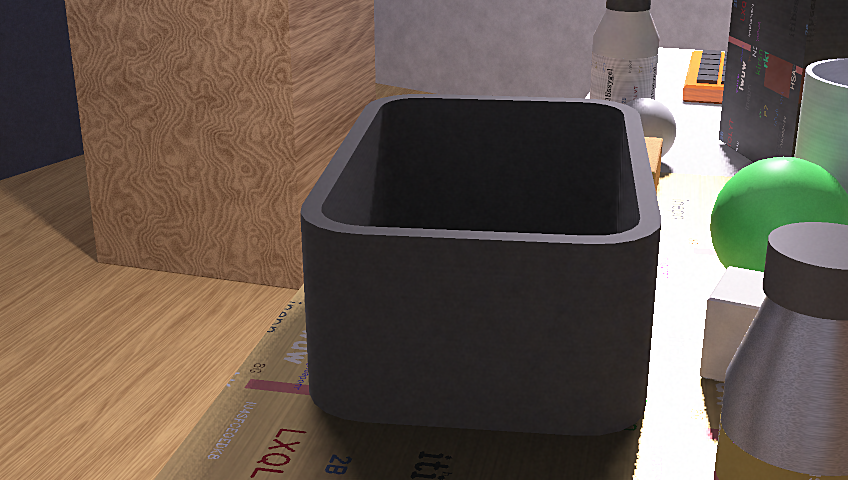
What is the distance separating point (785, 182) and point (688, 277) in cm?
7.6

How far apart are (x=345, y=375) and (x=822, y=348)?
20.9 cm

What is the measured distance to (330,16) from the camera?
275.1 centimetres

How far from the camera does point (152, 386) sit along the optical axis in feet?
7.674

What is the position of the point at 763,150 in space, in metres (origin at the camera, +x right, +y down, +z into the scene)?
(0.220, -0.058, 0.713)

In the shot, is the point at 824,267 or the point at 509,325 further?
the point at 509,325

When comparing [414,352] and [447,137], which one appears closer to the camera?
[414,352]

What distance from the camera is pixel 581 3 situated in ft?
13.300

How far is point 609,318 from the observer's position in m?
0.404

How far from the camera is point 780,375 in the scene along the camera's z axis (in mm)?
266

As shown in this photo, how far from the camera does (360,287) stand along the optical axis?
0.410m

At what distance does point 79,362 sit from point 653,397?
85.66 inches

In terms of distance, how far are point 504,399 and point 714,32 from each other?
359.7 cm

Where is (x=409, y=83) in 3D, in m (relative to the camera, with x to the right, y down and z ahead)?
(-0.061, -0.658, 4.632)

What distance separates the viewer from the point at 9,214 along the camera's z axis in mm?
3289

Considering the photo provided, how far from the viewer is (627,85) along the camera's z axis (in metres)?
0.748

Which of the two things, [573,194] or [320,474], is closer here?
[320,474]

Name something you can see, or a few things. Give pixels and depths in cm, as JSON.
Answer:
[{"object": "bottle", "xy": [625, 53], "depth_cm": 74.0}]
